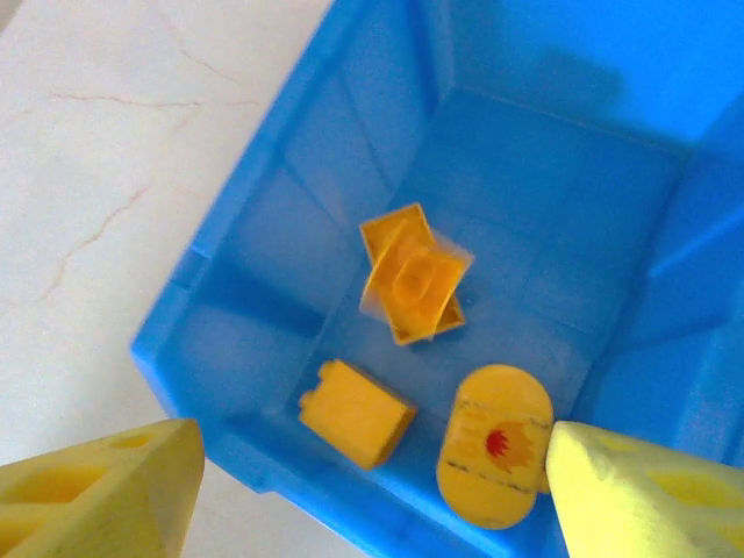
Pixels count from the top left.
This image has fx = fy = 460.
- What distance lies between the translucent blue plastic tray @ (x=564, y=134) and the tips of the gripper?
- 205 millimeters
- Find: distance between gripper tips and the yellow brick @ (x=350, y=409).
- 105 millimeters
